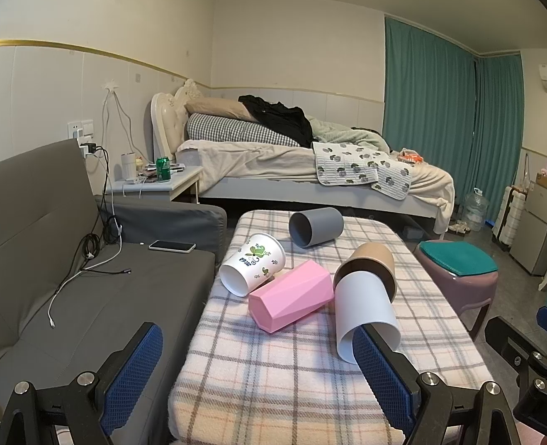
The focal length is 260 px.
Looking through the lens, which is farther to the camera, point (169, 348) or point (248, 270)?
point (169, 348)

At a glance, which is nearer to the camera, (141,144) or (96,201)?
(96,201)

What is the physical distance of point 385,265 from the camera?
11.75 inches

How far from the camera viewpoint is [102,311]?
0.52 m

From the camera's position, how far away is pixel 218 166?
1.56 metres

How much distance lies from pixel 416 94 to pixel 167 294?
3.49 metres

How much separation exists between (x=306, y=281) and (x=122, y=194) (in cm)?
107.6

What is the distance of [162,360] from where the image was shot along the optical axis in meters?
0.44

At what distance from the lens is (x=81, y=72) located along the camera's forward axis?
73.4 centimetres

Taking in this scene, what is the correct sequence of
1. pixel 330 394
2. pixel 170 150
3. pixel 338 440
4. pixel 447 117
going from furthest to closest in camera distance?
1. pixel 447 117
2. pixel 170 150
3. pixel 330 394
4. pixel 338 440

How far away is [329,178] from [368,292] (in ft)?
4.45

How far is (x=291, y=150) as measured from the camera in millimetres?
1575

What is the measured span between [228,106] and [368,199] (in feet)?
3.96

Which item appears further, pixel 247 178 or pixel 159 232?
pixel 247 178

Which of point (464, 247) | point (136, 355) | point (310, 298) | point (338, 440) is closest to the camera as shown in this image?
point (136, 355)

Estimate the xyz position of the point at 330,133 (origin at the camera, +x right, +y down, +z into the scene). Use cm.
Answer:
(47.0, -73.2, 197.7)

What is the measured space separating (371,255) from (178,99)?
1898mm

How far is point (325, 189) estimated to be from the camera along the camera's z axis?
157.4 centimetres

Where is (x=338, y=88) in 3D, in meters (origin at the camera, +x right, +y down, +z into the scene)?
(0.776, -1.602, 2.675)

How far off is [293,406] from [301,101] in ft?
9.91

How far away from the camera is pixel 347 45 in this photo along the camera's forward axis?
2459 mm

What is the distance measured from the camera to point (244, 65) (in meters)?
2.59

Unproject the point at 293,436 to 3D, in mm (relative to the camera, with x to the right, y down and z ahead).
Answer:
(21, 183, 163)
